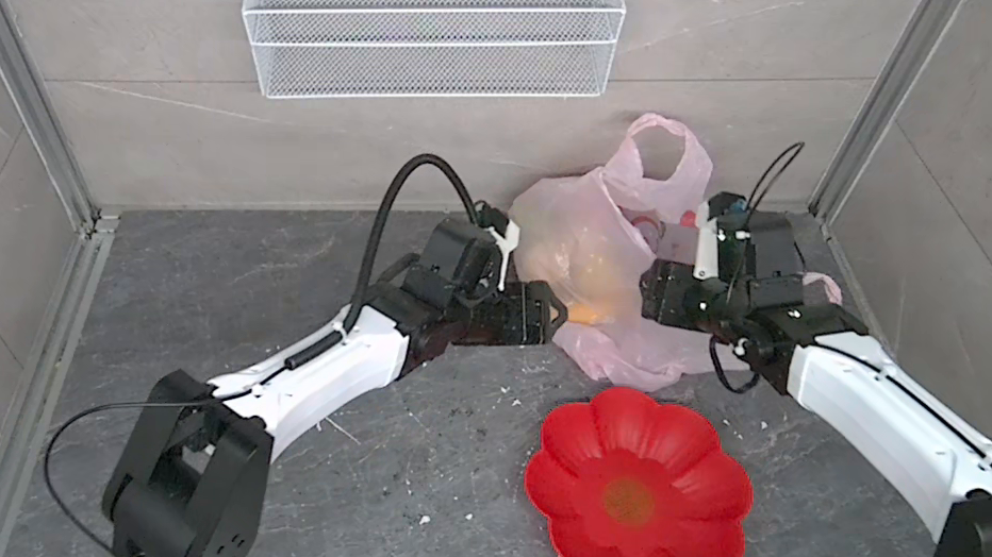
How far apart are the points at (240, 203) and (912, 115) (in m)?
1.008
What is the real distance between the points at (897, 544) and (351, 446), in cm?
65.0
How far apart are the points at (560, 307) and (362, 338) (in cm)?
30.3
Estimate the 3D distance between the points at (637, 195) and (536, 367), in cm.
27.1
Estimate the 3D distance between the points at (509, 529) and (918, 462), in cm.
48.8
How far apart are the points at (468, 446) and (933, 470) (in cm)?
55.8
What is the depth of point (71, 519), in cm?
52.0
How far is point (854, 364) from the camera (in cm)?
58.2
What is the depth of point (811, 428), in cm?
99.0
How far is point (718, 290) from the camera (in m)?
0.759
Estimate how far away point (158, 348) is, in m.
1.069
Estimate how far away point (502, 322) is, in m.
0.804
